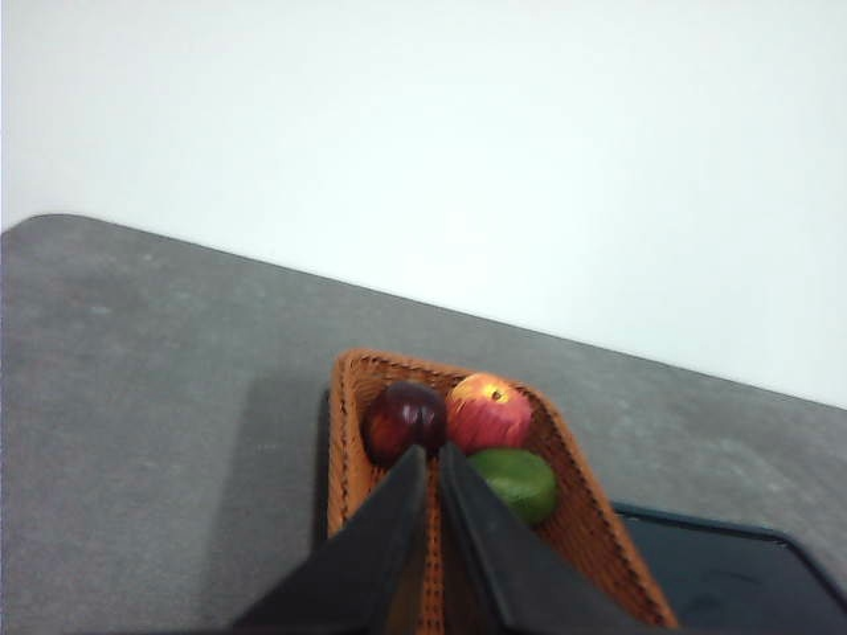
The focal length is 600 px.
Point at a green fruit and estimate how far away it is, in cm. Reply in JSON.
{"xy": [516, 480], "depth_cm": 41.1}
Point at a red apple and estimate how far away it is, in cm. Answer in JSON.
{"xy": [489, 412], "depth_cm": 45.0}
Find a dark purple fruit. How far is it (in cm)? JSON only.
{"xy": [404, 417], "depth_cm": 43.2}
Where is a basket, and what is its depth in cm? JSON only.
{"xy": [347, 438], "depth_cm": 38.5}
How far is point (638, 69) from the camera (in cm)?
70.6
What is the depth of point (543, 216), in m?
0.775
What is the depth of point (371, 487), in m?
0.427
